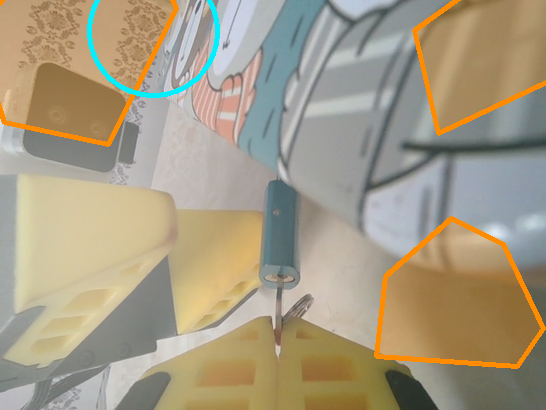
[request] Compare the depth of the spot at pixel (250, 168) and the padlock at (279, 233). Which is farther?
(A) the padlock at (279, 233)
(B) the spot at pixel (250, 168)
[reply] B
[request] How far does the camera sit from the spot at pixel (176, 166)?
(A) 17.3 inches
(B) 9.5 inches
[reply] A
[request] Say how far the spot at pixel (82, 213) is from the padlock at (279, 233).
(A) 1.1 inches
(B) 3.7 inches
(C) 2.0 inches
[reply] C
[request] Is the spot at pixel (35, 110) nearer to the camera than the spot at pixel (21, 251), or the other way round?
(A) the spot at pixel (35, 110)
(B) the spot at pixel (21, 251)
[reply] B
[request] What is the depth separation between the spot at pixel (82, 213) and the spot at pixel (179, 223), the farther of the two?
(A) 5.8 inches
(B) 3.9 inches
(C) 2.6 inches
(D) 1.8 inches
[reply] C
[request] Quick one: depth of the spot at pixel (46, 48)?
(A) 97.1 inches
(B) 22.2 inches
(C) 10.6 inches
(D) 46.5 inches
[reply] B
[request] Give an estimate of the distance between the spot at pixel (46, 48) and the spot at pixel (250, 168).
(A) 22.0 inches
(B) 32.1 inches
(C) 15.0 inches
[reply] A
